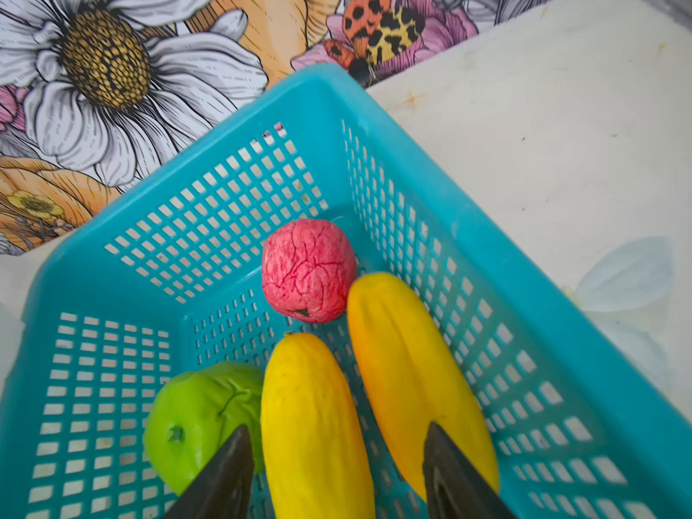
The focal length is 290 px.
From the end effector fingertips to the pink-red bumpy ball at <309, 260> it is 4 inches.
The remaining forward travel before the fingers are even with the teal basket at <147, 305> is 6 inches.
The gap from the gripper tips to the long yellow fruit at <418, 392> is around 2 inches.
From the fingertips, the distance to the yellow oblong fruit at <320, 483> comes to 2 inches.
To grasp the teal basket at <147, 305>, the jaws have to slide left.
